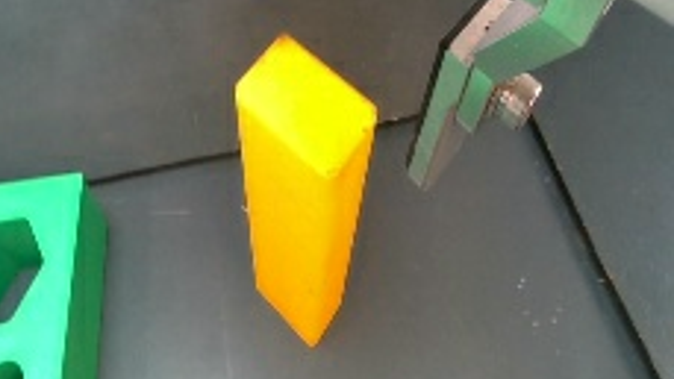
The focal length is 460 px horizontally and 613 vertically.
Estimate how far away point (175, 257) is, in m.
0.314
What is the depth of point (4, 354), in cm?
23.6
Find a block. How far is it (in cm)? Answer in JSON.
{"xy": [307, 136], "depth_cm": 17.2}
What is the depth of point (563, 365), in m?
0.282
